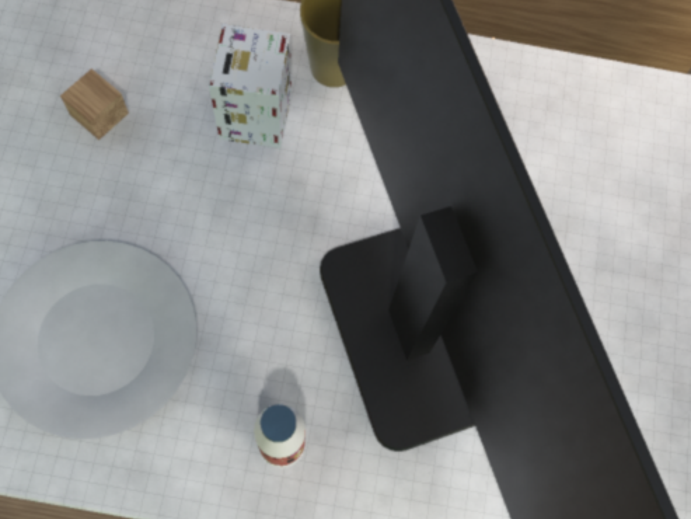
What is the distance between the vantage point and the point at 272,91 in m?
0.88

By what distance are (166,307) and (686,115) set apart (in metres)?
0.62

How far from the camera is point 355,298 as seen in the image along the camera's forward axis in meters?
0.93

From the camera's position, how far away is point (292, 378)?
0.92 meters

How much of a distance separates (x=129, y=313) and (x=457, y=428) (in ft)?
1.14

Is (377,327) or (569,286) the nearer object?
(569,286)

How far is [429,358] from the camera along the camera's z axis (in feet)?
3.01

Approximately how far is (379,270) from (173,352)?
0.22 m

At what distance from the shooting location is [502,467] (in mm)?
775

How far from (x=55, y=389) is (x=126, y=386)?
68 mm

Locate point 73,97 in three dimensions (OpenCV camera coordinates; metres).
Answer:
(-0.285, -0.170, 0.954)

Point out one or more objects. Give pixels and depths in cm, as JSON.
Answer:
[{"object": "monitor", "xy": [475, 277], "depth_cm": 67.8}, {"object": "bottle", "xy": [281, 435], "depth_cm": 75.6}, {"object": "block", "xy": [94, 104], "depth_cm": 95.3}, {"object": "box", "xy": [251, 86], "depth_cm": 88.4}]

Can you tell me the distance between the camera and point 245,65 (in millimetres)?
891

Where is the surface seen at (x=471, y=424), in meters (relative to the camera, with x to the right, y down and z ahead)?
(0.125, 0.163, 0.899)

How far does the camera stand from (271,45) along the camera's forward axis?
90.0cm

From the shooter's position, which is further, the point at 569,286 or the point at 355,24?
the point at 355,24

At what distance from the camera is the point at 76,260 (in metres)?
0.93
